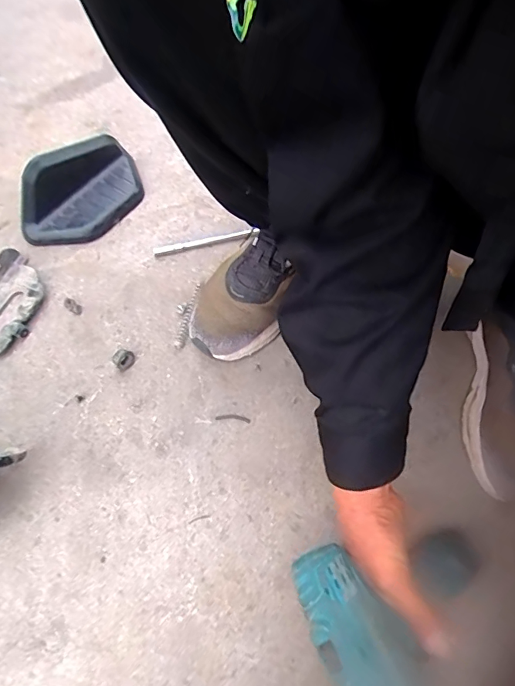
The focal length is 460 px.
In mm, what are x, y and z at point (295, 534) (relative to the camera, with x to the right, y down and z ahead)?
(41, 203, 489)

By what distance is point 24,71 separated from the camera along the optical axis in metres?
0.841

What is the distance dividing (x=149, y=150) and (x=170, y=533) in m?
0.564

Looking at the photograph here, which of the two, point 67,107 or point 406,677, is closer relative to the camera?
point 406,677

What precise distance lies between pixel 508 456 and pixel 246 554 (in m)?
0.297

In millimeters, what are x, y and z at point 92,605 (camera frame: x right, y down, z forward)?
(-164, 261, 458)

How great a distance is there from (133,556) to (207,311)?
0.279 metres

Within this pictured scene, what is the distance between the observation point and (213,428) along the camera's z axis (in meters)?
0.536

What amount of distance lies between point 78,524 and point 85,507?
18 mm

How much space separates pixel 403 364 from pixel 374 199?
0.439 ft

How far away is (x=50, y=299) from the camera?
600mm

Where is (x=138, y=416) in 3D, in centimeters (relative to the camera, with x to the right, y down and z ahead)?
(-14.0, 8.6, 54.1)

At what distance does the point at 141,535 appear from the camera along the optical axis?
484 millimetres

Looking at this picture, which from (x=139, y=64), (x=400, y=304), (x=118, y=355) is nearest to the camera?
(x=139, y=64)

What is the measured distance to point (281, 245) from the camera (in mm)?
384

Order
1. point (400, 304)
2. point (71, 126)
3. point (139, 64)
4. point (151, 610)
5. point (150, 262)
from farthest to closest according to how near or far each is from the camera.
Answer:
1. point (71, 126)
2. point (150, 262)
3. point (151, 610)
4. point (400, 304)
5. point (139, 64)

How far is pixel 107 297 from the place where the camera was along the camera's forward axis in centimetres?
60.8

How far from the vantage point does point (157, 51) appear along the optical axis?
276 millimetres

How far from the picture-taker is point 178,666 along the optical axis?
0.436m

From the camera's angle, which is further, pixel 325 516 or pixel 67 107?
pixel 67 107

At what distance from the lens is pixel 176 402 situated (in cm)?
55.0

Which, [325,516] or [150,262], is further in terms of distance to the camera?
[150,262]

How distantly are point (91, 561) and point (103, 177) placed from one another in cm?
51.0
